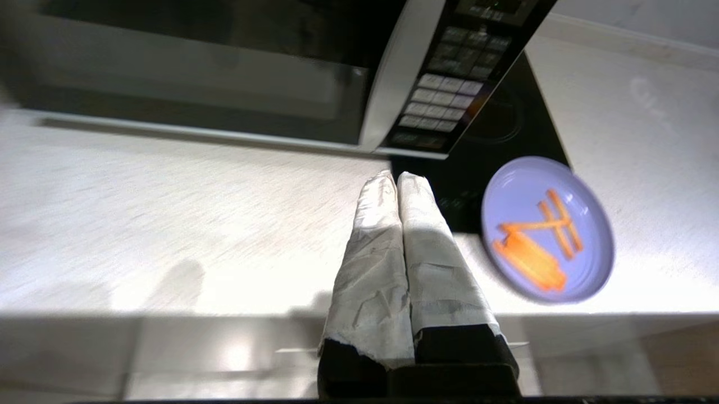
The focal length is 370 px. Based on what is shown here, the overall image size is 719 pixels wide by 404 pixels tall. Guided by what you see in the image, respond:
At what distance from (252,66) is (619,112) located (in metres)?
0.72

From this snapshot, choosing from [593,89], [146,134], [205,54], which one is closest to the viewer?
[205,54]

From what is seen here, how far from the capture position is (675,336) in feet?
1.63

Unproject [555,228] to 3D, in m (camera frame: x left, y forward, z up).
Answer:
(-0.272, 0.505, -0.027)

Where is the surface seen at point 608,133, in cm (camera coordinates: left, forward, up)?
(-46.7, 68.0, 14.3)

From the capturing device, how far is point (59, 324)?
33.1 cm

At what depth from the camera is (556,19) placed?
2.245 feet

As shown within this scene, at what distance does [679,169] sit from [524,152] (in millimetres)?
363

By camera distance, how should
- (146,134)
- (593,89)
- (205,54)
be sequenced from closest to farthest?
1. (205,54)
2. (146,134)
3. (593,89)

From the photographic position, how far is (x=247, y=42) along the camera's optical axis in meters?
0.31

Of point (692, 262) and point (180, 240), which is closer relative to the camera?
point (180, 240)

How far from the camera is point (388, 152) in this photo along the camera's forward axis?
1.444ft

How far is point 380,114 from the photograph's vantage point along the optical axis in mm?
383

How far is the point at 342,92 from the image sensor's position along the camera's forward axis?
370mm

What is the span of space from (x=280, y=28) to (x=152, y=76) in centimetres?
13.3

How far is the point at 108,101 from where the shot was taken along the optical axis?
355mm

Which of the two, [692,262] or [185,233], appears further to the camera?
[692,262]

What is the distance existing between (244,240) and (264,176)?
0.09 m

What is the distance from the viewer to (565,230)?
50.8cm

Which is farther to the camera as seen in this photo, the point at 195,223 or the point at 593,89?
the point at 593,89

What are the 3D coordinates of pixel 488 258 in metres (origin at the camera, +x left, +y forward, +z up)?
(-0.163, 0.465, -0.063)

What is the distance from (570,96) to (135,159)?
745 mm

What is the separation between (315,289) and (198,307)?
0.12 meters
